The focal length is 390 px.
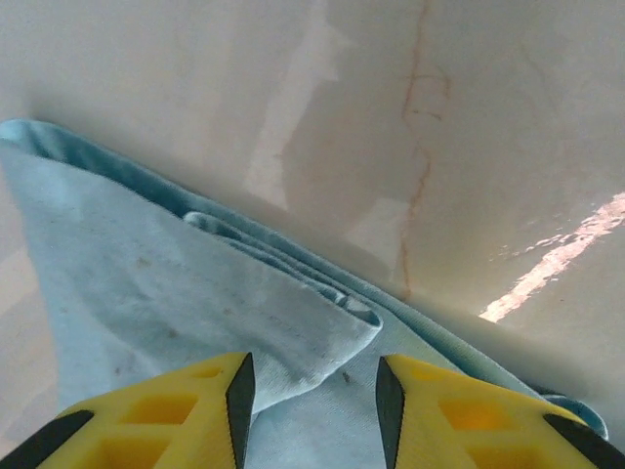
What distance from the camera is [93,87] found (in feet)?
0.302

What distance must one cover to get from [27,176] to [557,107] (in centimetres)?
13.1

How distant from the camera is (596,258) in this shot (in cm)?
8.0

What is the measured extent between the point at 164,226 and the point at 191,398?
1.99 inches

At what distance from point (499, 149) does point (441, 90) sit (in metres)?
0.016

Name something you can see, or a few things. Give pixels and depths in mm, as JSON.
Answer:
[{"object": "t-shirt", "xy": [147, 265], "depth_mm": 114}]

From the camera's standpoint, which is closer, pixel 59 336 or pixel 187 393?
pixel 187 393

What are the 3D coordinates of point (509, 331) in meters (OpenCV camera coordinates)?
(0.051, 0.025, 0.098)

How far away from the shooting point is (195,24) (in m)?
0.077

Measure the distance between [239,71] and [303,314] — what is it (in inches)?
2.43

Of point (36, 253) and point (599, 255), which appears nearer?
point (599, 255)

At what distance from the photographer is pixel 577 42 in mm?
61

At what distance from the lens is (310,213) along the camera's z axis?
0.311ft

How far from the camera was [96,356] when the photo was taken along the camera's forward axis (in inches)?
6.07

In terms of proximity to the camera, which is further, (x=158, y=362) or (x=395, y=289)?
(x=158, y=362)

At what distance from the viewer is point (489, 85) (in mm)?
68

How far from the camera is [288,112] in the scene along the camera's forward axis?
8.2cm

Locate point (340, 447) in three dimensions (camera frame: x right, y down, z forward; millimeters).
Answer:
(10, 75, 133)
